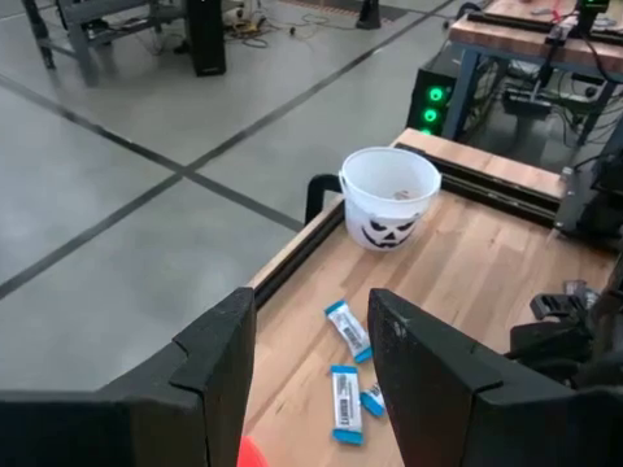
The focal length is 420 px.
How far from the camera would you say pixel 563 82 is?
265.4 centimetres

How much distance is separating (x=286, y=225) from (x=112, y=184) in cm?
100.1

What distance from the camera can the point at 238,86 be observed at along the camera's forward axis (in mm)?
3167

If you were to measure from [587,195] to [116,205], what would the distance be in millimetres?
1984

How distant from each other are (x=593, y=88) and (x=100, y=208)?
9.812ft

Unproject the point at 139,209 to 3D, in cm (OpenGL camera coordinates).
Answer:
(-87.5, 12.2, -206.7)

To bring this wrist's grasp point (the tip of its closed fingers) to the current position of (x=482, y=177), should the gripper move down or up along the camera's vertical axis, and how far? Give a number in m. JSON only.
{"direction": "up", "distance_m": 0.129}

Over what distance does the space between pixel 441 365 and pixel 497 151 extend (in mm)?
2591

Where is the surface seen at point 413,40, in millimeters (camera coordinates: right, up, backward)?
(936, 1791, -3985)

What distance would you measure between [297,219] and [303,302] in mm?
1470

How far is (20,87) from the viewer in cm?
303.1

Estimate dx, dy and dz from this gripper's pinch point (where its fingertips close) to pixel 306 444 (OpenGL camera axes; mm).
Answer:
(-7, -214, -353)

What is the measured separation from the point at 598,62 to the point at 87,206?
7.212ft

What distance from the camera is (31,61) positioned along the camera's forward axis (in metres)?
3.368

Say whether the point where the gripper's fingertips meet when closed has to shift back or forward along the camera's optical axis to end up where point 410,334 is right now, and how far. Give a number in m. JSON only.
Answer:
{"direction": "back", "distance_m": 0.029}

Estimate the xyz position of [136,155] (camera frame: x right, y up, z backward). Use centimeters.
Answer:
(-104.5, 46.9, -243.2)

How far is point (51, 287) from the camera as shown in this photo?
1668mm

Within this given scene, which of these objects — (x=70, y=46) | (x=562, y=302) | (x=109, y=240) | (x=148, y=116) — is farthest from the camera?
(x=70, y=46)

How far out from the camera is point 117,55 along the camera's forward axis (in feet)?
11.504

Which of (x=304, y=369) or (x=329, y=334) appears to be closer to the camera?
(x=304, y=369)

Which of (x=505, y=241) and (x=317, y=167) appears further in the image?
(x=317, y=167)

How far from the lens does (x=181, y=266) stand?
179.7 centimetres

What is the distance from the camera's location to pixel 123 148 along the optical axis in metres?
2.474

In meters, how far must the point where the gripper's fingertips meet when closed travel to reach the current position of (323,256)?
0.572

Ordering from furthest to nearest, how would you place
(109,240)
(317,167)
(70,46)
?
1. (70,46)
2. (317,167)
3. (109,240)

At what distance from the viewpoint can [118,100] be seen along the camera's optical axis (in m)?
2.929

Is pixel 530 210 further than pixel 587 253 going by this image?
Yes
